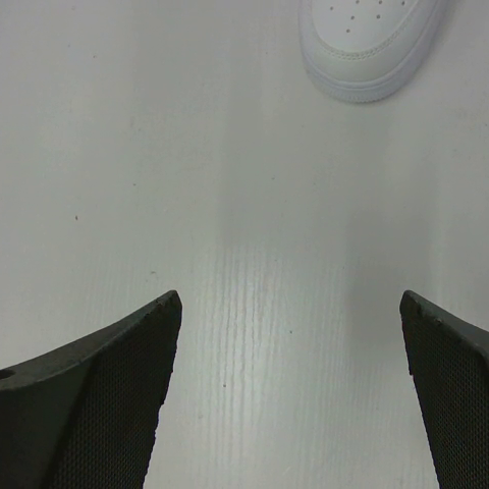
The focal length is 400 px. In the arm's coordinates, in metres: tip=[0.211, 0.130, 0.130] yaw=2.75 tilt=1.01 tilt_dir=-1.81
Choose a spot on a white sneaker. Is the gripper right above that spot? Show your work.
White sneaker: pixel (364, 46)
Spot straight below the gripper: (332, 299)
Offset right in the picture ~ 0.028 m
Offset up in the picture ~ 0.146 m
Picture right, in the arm's axes = (cos(yaw), sin(yaw)) = (cos(2.75), sin(2.75)) = (-0.924, 0.382)
Picture up, in the arm's axes = (-sin(yaw), cos(yaw)) = (-0.382, -0.924)
Move = offset right * picture right + offset up * picture up = 0.028 * (-0.924, 0.382) + 0.146 * (-0.382, -0.924) = (-0.082, -0.124) m
Goal = tip + move = (0.211, 0.130) + (-0.082, -0.124) = (0.129, 0.006) m
Length of the move = sqrt((-0.082)**2 + (-0.124)**2) = 0.149 m
Lined up (within 0.02 m)? 0.149 >= 0.02, so no
